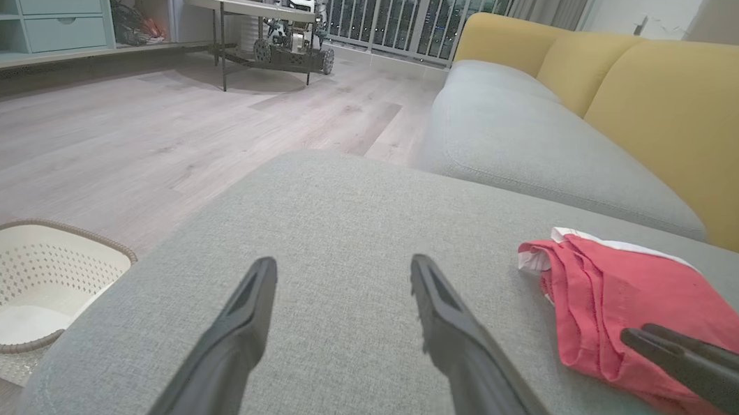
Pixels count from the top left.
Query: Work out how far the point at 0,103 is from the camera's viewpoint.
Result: Roughly 124.2 cm from the viewpoint.
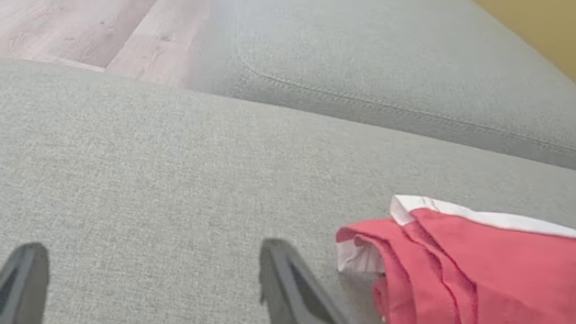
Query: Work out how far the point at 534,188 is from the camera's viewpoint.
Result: Roughly 46.5 cm from the viewpoint.
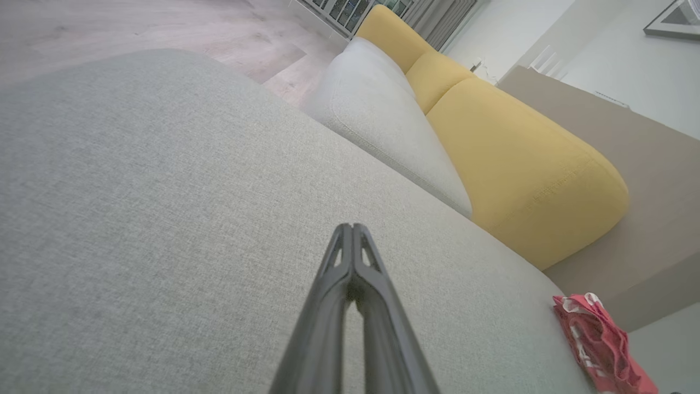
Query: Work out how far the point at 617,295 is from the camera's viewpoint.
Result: Roughly 69.4 cm from the viewpoint.
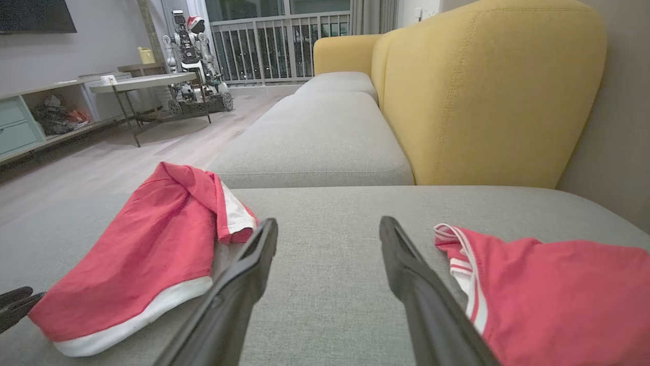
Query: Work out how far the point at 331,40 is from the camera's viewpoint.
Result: Roughly 236.9 cm from the viewpoint.
